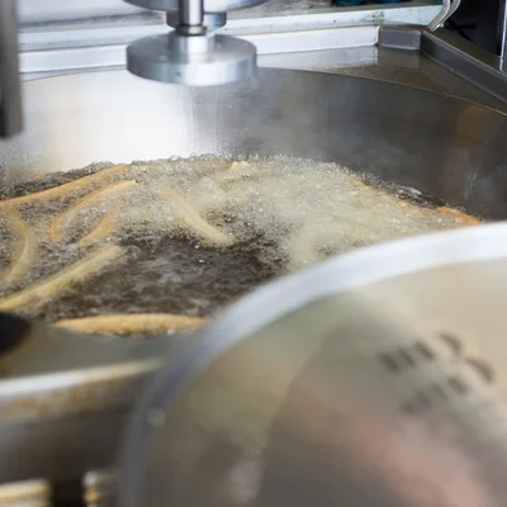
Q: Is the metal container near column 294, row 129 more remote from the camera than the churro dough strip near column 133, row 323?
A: Yes.
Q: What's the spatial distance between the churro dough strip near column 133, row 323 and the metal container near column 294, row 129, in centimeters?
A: Around 44.1 cm, point to point.
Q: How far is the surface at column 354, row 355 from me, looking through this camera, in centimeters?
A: The surface at column 354, row 355 sits about 68.3 cm away.
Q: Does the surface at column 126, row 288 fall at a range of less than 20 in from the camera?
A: No.
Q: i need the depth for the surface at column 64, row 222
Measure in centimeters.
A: I'd estimate 108.5 cm.
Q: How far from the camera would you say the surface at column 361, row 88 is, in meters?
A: The depth is 1.221 m.
